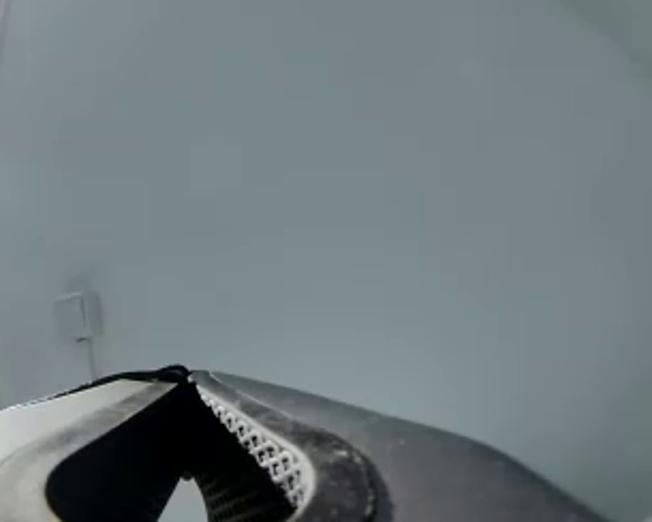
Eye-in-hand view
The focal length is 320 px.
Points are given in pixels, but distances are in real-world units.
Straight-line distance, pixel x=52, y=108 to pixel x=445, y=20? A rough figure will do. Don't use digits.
ninety-one centimetres
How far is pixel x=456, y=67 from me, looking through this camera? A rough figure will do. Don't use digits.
fifty-five centimetres
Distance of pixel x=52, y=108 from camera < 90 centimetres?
yes
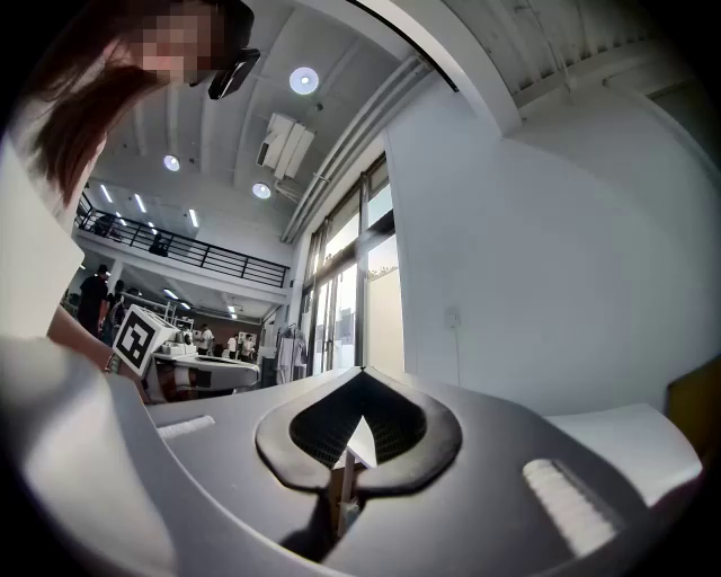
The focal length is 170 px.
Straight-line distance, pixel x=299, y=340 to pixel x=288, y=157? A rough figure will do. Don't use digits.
four hundred sixty centimetres
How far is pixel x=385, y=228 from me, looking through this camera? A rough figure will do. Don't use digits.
two hundred nineteen centimetres
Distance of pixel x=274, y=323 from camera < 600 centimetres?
yes
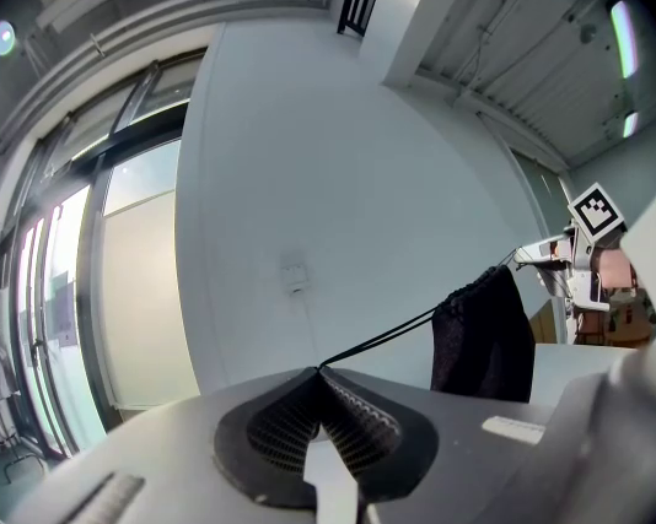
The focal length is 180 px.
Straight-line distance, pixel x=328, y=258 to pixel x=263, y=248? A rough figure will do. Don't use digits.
twenty-one centimetres
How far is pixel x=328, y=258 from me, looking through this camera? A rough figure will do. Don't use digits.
sixty-one centimetres
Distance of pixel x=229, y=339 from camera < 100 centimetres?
yes
